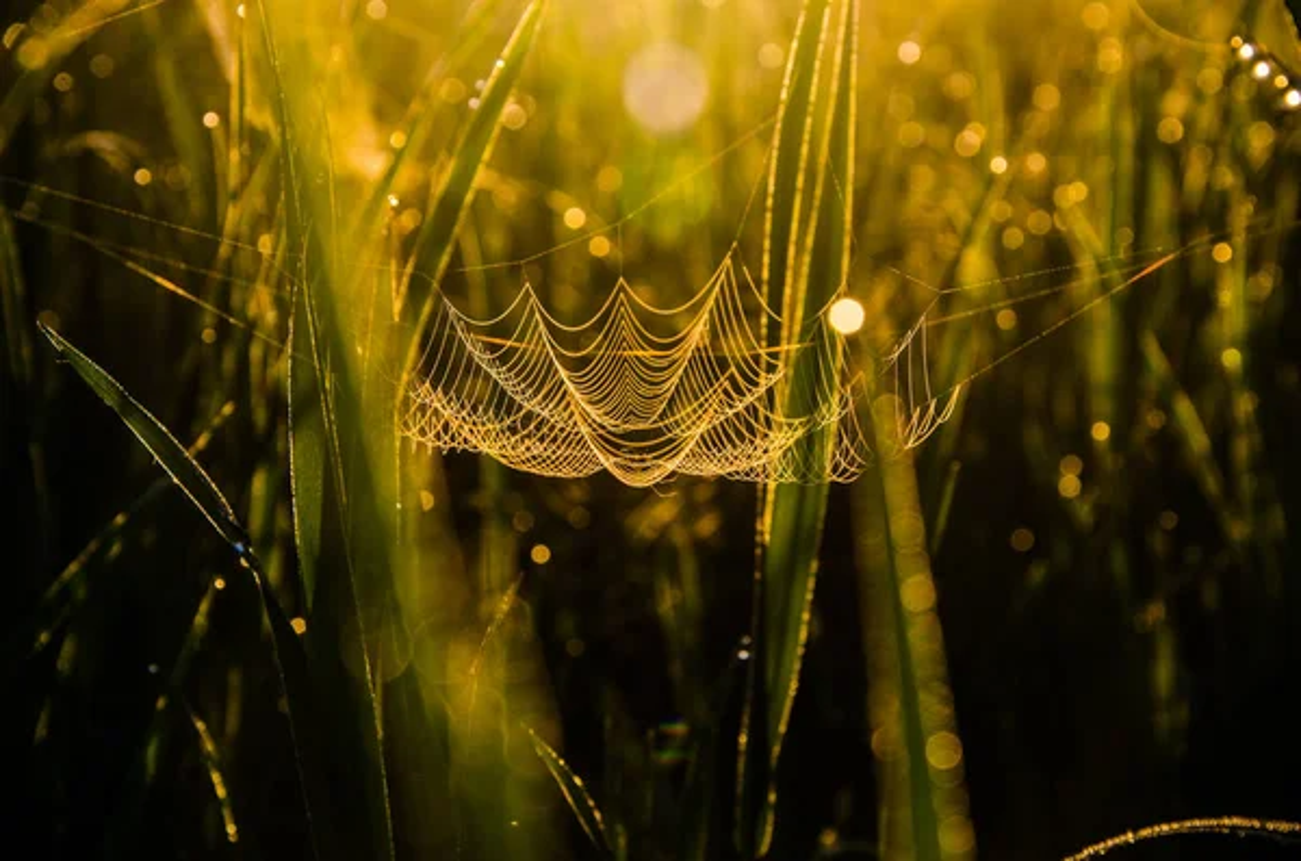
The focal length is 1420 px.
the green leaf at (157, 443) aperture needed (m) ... 0.007
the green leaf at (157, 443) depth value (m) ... 0.393
